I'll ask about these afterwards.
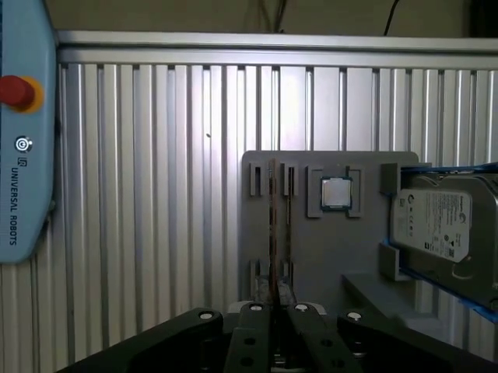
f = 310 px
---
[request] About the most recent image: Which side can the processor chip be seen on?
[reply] Right.
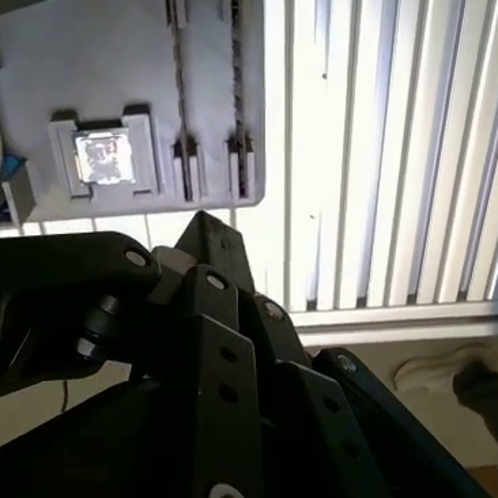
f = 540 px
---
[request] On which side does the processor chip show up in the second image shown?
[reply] Left.
